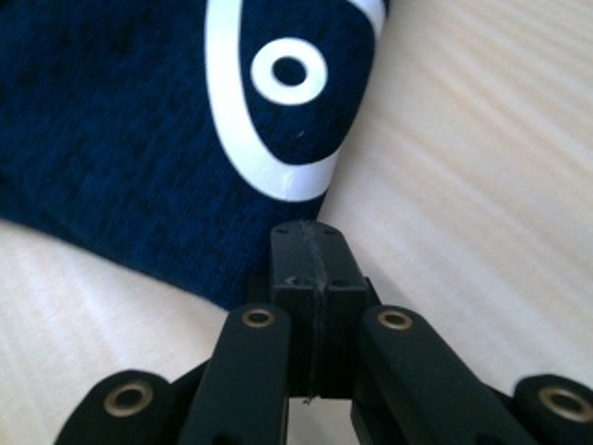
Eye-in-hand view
Prompt: In this picture, how far from the camera is the spot at (453, 128), in cm?
Response: 14.6 cm

Prompt: The spot at (349, 30) is how far from the camera, in cm?
Response: 12.8 cm

Prompt: depth of the spot at (262, 266)
Report lengths in cm.
Response: 10.3 cm

